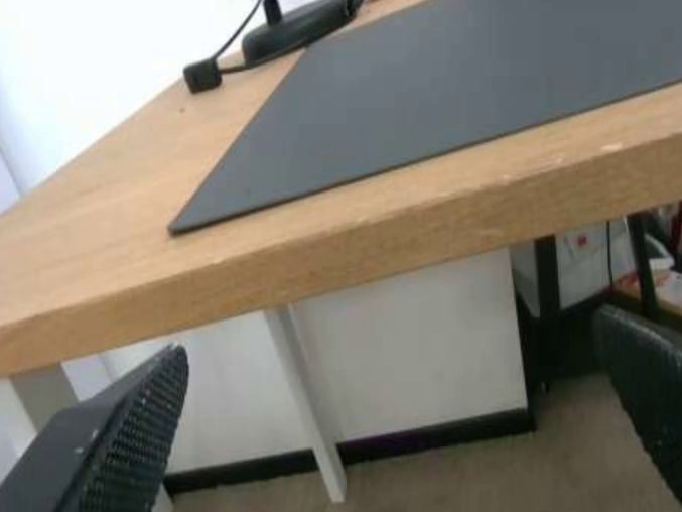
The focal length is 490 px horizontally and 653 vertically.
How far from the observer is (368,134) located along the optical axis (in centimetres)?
27.4

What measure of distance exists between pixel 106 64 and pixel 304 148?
2.331ft

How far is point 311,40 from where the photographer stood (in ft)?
2.00

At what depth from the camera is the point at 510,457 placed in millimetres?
1026

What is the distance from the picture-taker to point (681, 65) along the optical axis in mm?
204

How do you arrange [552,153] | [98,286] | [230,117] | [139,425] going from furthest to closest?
[230,117], [98,286], [552,153], [139,425]

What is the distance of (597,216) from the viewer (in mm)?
181

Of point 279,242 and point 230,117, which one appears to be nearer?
point 279,242

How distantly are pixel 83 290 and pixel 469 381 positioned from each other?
0.91 meters

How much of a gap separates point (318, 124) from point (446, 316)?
28.24 inches

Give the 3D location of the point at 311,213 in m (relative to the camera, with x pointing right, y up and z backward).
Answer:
(-0.013, 0.014, -0.223)

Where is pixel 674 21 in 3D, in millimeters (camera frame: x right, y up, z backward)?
(165, 87, -247)

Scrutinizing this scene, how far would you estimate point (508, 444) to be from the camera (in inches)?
41.19

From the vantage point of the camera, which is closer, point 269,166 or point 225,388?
point 269,166

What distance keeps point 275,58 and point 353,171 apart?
1.384ft

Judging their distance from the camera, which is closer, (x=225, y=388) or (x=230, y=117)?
(x=230, y=117)

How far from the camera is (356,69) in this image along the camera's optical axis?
409 millimetres

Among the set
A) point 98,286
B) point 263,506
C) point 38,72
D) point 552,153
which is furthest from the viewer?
point 263,506

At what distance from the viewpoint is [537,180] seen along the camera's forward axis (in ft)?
0.59

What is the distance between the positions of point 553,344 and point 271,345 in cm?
63.0

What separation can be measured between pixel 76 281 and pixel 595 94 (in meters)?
0.26

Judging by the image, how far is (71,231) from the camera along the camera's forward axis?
0.35 m

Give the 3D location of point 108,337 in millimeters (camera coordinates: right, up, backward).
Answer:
(-113, -30, -241)
